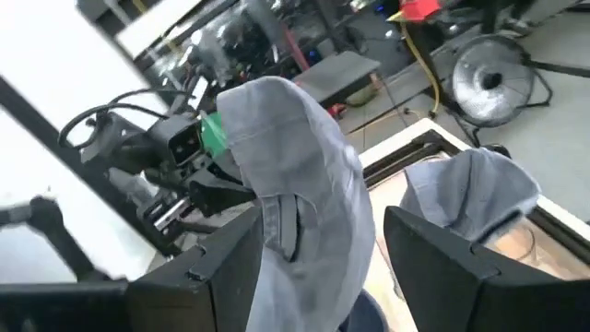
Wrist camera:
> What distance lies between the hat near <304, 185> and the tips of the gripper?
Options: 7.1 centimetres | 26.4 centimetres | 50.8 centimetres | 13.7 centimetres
13.7 centimetres
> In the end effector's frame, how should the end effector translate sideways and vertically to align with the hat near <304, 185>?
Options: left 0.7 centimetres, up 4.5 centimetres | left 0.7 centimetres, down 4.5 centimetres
left 0.7 centimetres, down 4.5 centimetres
